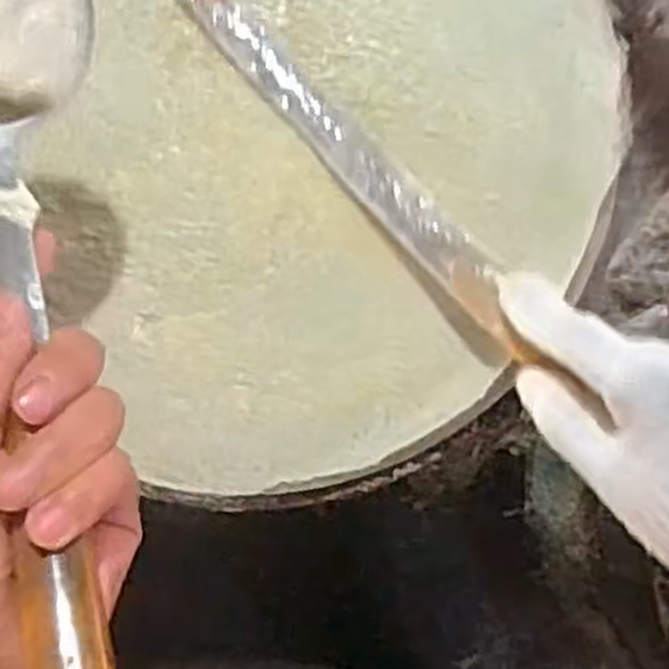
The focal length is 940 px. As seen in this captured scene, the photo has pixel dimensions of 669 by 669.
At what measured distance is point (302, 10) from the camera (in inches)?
19.54

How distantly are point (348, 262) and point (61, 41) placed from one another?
0.600ft

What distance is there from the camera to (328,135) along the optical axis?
486mm

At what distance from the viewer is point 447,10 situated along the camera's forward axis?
19.75 inches

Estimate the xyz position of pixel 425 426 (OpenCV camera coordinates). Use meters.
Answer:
(0.043, 0.046, 0.482)

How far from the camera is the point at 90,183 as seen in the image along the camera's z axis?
486 millimetres

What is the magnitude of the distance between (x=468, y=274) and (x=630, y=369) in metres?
0.099

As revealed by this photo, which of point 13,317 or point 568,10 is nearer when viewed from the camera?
point 13,317

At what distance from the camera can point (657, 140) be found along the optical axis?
4.131 ft

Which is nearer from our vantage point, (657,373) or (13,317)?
(13,317)

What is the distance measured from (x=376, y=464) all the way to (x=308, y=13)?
23.8 cm

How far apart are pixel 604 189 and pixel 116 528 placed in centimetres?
30.6

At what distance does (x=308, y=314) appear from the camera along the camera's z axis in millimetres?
488

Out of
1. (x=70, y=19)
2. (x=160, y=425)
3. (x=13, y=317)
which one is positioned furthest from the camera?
(x=160, y=425)

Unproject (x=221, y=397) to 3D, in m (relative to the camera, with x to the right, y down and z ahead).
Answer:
(-0.060, 0.033, 0.484)

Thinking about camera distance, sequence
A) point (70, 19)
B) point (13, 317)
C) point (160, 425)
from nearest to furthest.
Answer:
point (13, 317) < point (70, 19) < point (160, 425)

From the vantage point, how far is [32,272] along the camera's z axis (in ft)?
1.079

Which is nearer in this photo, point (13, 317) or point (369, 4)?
point (13, 317)

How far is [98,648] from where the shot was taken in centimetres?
25.7

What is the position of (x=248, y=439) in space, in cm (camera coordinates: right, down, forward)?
(-4.6, 5.4, 48.4)

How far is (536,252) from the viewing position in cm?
48.6

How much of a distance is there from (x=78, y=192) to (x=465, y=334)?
0.701ft

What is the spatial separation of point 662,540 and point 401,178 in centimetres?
20.7
